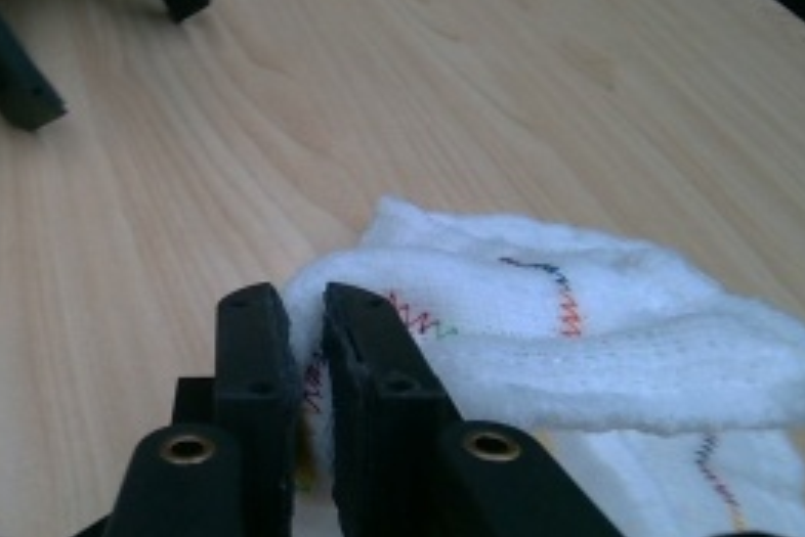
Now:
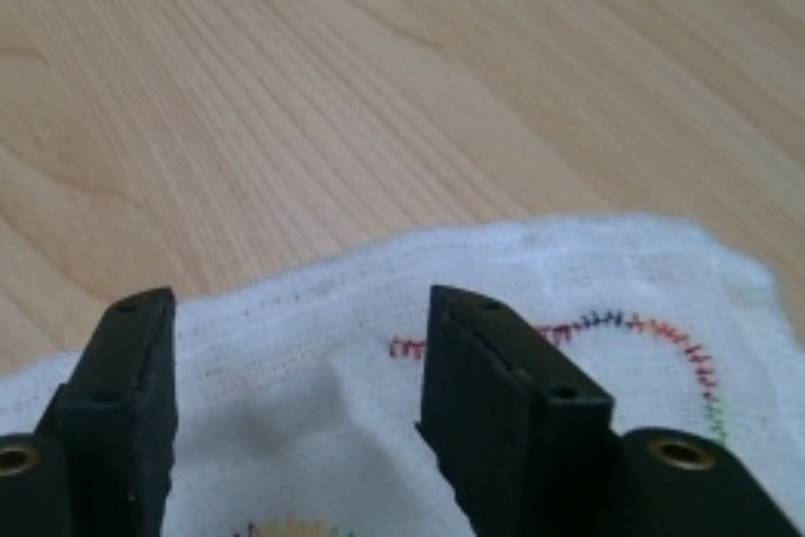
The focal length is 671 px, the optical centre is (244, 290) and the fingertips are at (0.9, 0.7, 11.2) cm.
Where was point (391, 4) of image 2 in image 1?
[507, 100]
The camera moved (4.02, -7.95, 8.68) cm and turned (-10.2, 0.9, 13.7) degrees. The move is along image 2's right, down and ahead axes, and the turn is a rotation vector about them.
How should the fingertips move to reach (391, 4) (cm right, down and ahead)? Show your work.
In image 1: (507, 100)
Lens distortion: small
Without the rotation = (507, 100) rotated by (10.2, -0.9, -13.7) degrees = (444, -97)
Disparity in y = -97 − 4 = -101 px
Pixels from centre = -97 − 290 = -387 px
Depth = (focal length × move down − pixels from centre × move ahead) ÷ disparity = (671 × (-7.95) − (-387) × 8.68) ÷ (-101) = (-5334.45 − (-3359.16)) ÷ (-101) = -1975.29 ÷ (-101) = 19.6 cm
Right of the camera = (x − centre x) × depth ÷ focal length = (391 − 244) × 19.6 ÷ 671 = 4.3 cm
Down from the camera = (y − centre y) × depth ÷ focal length = (4 − 290) × 19.6 ÷ 671 = -8.4 cm
Offset = (right, down, depth) − fingertips = (4.3, -8.4, 19.6) − (0.9, 0.7, 11.2) = (3.4, -9.1, 8.4) cm
Would closing now pinch that exact spot? no
